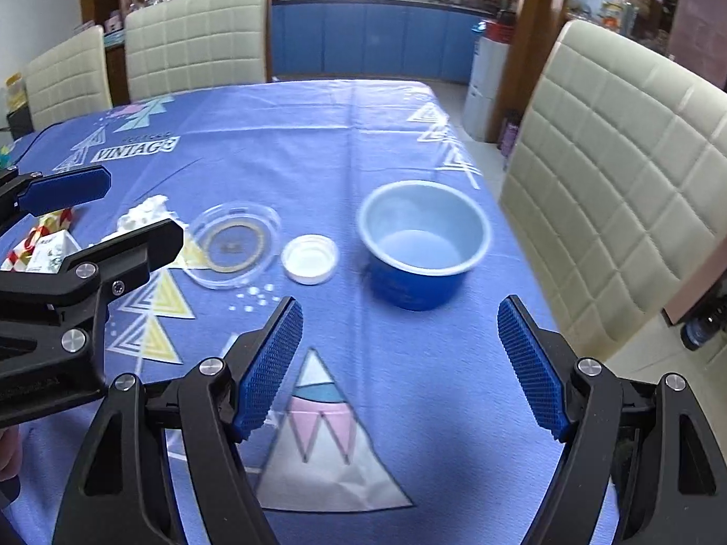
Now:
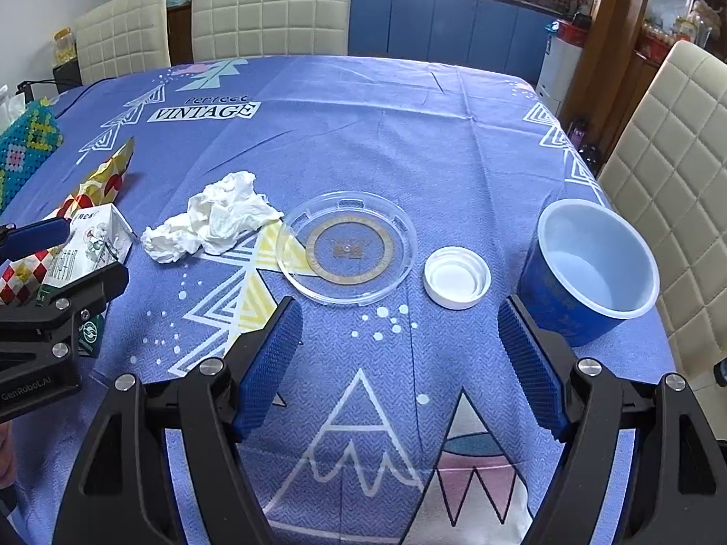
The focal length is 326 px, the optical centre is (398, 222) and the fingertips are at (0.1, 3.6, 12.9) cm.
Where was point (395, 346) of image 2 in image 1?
[260, 315]
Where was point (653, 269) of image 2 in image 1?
[487, 229]
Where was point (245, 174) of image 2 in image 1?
[159, 197]
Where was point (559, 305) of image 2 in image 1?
[384, 272]
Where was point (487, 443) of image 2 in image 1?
[331, 391]
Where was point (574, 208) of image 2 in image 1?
[407, 189]
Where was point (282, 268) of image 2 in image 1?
[185, 266]
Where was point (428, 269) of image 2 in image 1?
[289, 254]
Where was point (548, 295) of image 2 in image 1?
[375, 265]
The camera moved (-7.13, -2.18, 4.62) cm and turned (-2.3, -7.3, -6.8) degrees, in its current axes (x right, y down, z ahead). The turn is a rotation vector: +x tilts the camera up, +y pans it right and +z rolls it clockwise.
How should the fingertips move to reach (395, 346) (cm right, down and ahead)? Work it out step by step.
In image 1: (260, 315)
Lens distortion: too large to triangulate
Estimated depth: about 16.5 cm
Right of the camera: about -0.2 cm
Down from the camera: about 6.6 cm
From the fingertips = (right, down, depth) - fingertips = (-0.2, 6.6, 16.5) - (0.1, 3.6, 12.9) = (-0.3, 3.0, 3.6) cm
Between the fingers? no
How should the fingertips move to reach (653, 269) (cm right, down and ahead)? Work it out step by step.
In image 1: (487, 229)
Lens distortion: too large to triangulate
Estimated depth: about 14.8 cm
Right of the camera: about 15.1 cm
Down from the camera: about 2.8 cm
From the fingertips = (right, down, depth) - fingertips = (15.1, 2.8, 14.8) - (0.1, 3.6, 12.9) = (15.0, -0.8, 1.9) cm
Between the fingers? no
